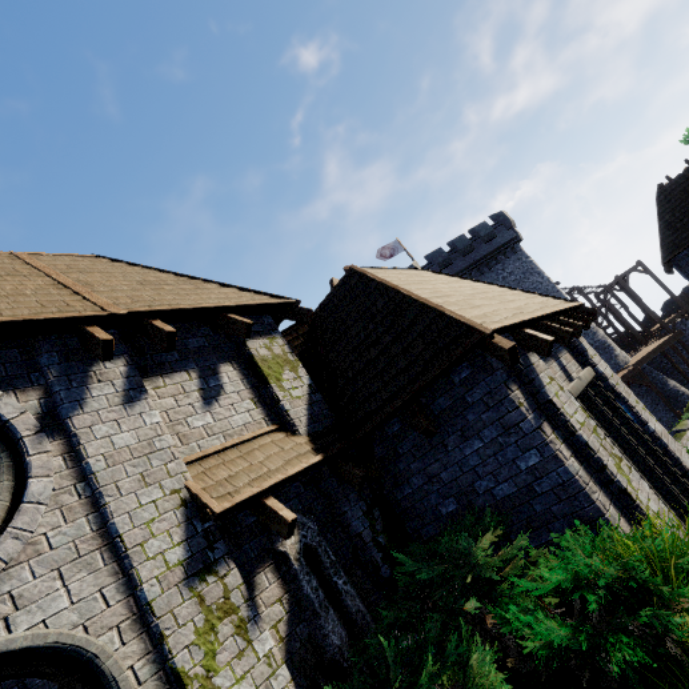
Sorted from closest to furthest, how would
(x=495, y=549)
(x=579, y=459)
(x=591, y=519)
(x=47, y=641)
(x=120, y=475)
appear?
(x=47, y=641) → (x=120, y=475) → (x=591, y=519) → (x=579, y=459) → (x=495, y=549)

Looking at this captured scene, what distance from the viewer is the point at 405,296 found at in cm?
713

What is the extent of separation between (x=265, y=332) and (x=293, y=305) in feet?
2.88

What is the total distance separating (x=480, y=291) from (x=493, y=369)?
3.79m

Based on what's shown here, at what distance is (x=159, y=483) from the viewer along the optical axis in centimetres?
518

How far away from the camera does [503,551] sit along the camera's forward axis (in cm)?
485

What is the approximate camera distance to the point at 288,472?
591cm

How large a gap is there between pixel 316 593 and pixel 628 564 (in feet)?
11.8

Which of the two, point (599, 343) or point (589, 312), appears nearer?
point (589, 312)

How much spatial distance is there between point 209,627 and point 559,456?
4645mm

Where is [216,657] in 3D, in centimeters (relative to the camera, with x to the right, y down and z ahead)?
(-129, 319, 442)

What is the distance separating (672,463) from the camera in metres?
8.40

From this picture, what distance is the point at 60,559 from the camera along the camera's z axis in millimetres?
4293

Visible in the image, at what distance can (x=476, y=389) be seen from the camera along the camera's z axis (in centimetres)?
616

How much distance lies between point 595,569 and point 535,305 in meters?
5.79

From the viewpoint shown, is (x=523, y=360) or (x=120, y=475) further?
(x=523, y=360)

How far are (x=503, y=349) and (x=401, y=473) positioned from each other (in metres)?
3.05

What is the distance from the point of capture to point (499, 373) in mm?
6062

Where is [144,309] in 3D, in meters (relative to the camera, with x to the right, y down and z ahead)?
(-2.83, -0.49, 6.18)

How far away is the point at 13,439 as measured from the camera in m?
4.79

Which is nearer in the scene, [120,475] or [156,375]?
[120,475]

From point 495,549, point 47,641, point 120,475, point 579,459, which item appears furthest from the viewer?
point 495,549

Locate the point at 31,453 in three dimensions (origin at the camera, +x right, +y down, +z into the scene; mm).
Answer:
(-3316, 1163, 4675)
